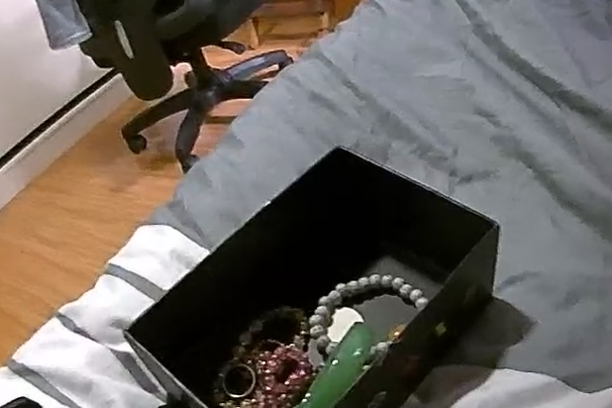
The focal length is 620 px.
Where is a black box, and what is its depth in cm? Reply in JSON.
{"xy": [352, 218], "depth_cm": 40.5}
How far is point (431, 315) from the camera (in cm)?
30.6
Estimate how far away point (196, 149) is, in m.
1.74
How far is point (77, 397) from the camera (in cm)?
34.1
